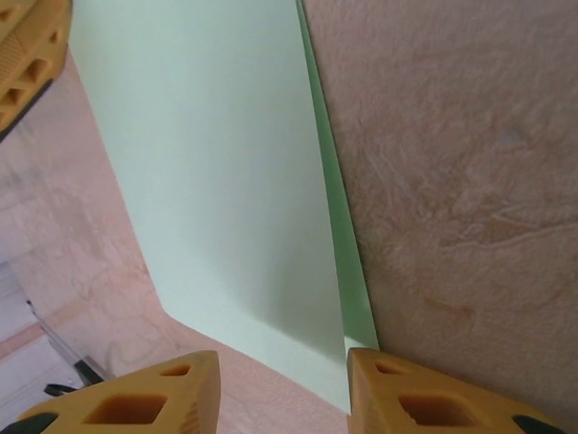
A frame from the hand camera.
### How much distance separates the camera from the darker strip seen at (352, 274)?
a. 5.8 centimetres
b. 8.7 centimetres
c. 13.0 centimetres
b

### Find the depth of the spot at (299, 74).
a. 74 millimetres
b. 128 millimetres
a

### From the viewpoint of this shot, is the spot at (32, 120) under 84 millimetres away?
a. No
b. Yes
a

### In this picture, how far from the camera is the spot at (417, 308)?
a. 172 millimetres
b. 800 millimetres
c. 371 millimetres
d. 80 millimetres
d

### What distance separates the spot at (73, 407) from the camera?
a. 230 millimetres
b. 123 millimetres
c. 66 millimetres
c

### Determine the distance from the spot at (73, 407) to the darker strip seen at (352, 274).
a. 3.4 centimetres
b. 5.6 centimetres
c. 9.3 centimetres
b

